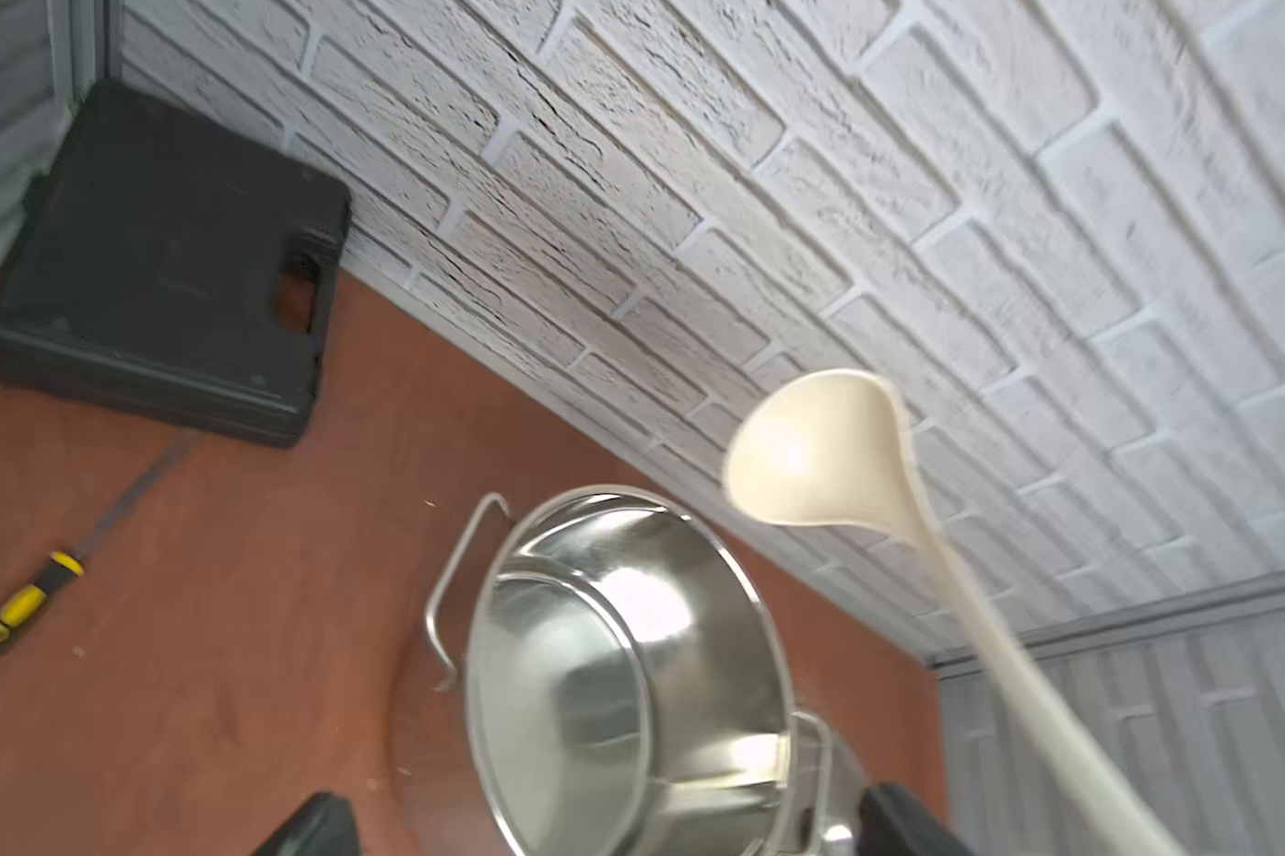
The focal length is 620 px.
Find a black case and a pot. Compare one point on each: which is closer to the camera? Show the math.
Black case: at (173, 222), depth ≈ 44.8 cm
Pot: at (591, 779), depth ≈ 53.2 cm
Comparison: 44.8 < 53.2
Answer: black case
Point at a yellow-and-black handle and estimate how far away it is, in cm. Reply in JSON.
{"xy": [63, 568], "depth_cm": 38.4}
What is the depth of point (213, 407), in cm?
44.5
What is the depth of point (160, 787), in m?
0.378
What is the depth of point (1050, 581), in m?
0.758
